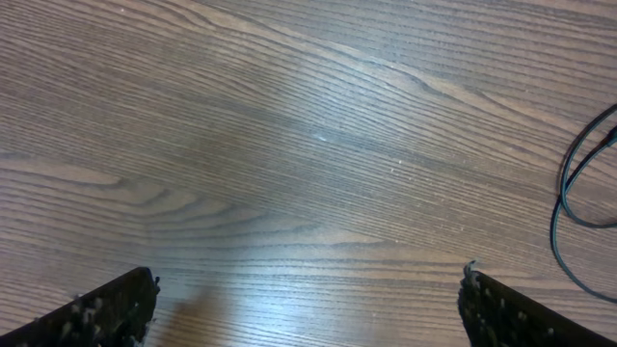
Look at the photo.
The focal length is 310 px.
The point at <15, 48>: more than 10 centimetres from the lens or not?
yes

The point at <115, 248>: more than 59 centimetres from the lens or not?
no

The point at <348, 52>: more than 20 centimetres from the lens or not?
yes

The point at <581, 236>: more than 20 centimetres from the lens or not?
yes

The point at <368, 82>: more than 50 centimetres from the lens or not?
no

